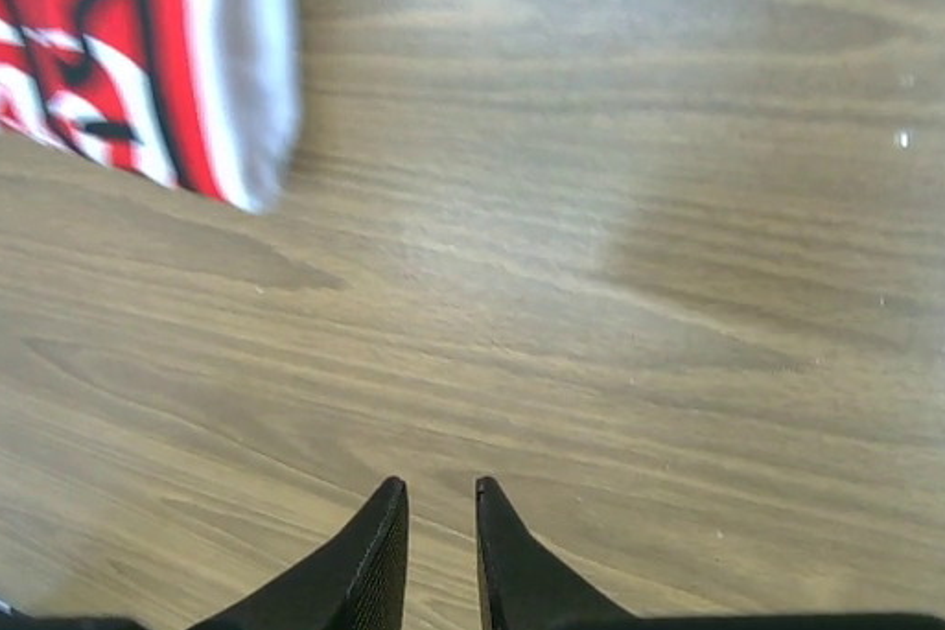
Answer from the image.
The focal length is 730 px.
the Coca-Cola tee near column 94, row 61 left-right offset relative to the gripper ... Left: 4.0 inches.
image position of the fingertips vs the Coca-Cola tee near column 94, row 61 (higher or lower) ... Lower.
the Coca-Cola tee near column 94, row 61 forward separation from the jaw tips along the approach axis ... 5.1 inches.
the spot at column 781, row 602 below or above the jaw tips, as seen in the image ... Below.
